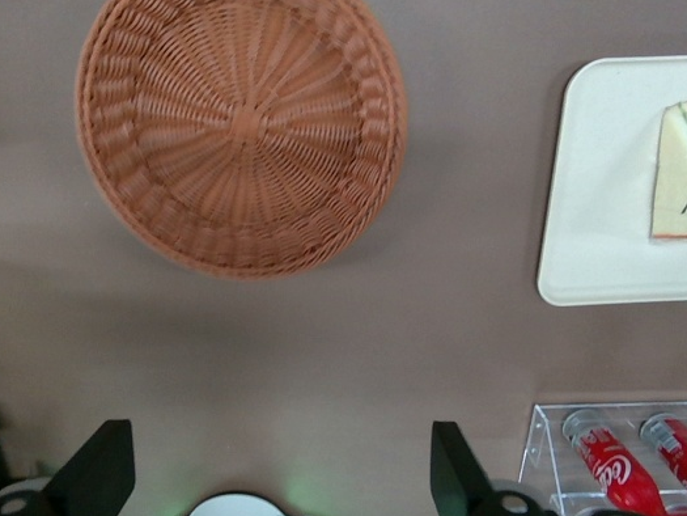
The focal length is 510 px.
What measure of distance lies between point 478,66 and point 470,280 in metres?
0.230

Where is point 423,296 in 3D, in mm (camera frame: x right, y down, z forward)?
(92, 45, 590)

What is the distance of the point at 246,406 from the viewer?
63.6cm

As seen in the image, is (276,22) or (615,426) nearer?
(276,22)

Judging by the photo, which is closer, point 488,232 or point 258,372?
point 488,232

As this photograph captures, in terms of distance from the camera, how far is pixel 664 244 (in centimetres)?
58.0

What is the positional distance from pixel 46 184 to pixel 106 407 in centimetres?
28.9

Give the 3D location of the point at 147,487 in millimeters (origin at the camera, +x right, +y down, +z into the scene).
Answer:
(-271, 317, 681)

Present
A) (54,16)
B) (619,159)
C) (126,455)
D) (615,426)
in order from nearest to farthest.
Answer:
1. (126,455)
2. (54,16)
3. (619,159)
4. (615,426)

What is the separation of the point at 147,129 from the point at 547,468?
66.2 centimetres

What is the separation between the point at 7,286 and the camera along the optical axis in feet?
1.809

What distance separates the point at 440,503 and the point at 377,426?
1.804 ft

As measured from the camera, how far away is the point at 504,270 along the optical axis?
582mm

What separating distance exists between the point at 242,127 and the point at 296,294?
0.636 ft

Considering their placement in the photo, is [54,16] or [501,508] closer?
[501,508]

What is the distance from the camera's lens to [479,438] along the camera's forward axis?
67.9 cm

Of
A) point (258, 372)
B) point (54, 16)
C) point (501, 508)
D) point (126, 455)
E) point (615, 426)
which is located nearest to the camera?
point (501, 508)

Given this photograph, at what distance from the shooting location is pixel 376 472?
2.273 ft

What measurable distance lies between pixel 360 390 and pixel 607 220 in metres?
0.346

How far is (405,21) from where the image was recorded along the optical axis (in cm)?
47.3

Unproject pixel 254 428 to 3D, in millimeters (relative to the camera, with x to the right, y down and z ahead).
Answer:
(-116, 222, 651)

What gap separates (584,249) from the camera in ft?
1.887

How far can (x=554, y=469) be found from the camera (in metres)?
0.657
